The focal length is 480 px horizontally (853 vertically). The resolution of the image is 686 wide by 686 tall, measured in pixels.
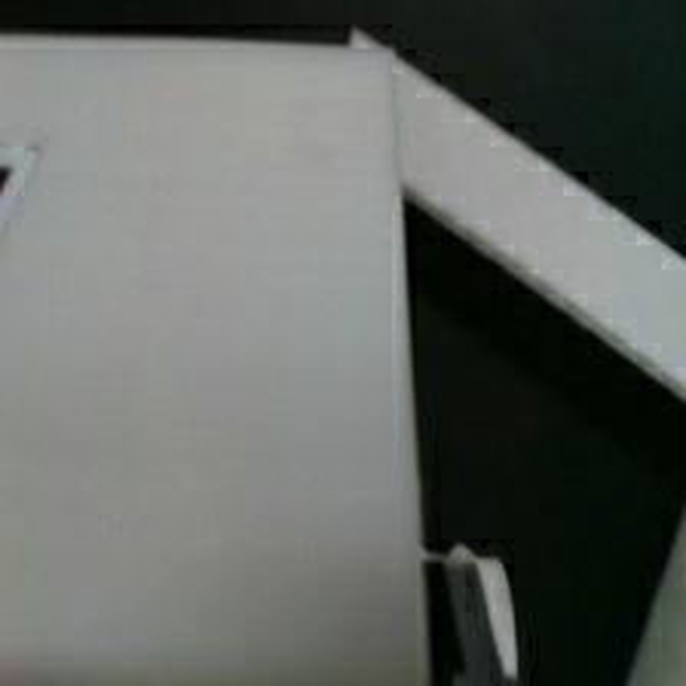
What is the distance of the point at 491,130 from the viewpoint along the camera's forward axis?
6.17 inches

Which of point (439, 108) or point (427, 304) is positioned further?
point (427, 304)

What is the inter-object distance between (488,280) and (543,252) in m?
0.028

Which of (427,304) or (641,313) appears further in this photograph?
(427,304)

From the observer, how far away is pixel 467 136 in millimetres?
158

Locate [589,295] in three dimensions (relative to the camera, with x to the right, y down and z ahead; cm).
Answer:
(7.7, -0.8, 15.4)

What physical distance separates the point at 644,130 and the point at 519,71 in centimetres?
4.6

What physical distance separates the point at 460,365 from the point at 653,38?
3.81 inches

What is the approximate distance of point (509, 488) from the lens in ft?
0.615

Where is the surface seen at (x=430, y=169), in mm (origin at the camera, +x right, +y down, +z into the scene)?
(27, -31, 160)

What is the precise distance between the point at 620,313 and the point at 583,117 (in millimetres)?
51

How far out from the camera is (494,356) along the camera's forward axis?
0.186 m

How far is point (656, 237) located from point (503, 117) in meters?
0.060

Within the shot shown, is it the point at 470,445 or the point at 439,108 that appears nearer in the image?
the point at 439,108

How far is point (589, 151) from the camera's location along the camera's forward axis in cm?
18.1

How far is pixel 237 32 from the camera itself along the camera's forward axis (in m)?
0.196

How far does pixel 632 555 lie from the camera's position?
18.1 cm

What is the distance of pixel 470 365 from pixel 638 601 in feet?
0.259

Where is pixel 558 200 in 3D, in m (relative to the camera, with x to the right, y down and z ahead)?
(0.067, -0.025, 0.154)

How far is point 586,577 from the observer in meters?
0.184

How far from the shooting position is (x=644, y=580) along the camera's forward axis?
0.181 m
